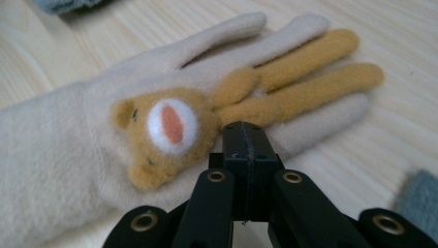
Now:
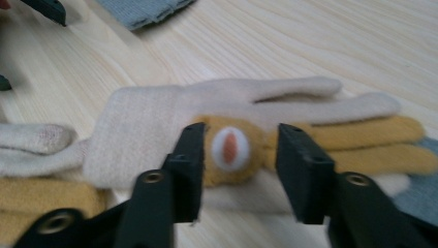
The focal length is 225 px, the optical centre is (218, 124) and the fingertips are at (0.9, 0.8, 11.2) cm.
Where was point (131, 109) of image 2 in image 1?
[21, 131]
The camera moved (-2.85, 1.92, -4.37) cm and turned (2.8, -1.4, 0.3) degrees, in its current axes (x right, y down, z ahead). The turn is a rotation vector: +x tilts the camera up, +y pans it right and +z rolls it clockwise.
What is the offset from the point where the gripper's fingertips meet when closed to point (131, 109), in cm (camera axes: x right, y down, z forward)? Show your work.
Match in image 1: (21, 131)
Lens distortion: small
With the camera's turn undone = (21, 131) rotated by (-2.8, 1.4, -0.3) degrees = (30, 143)
Disparity in x = 30 - 131 = -101 px
Pixels from centre = 30 - 218 = -188 px
Depth = (focal length * move right - pixels from centre * move ahead) / disparity = (225 * (-2.85) - (-188) * (-4.37)) / (-101) = (-641.25 - 821.56) / (-101) = -1462.81 / (-101) = 14.5 cm
Right of the camera = (x - centre x) * depth / focal length = (131 - 218) * 14.5 / 225 = -5.6 cm
Down from the camera = (y - centre y) * depth / focal length = (109 - 124) * 14.5 / 225 = -1.0 cm
From the fingertips = (right, down, depth) - fingertips = (-5.6, -1.0, 14.5) - (0.9, 0.8, 11.2) = (-6.5, -1.8, 3.3) cm
Between the fingers? no
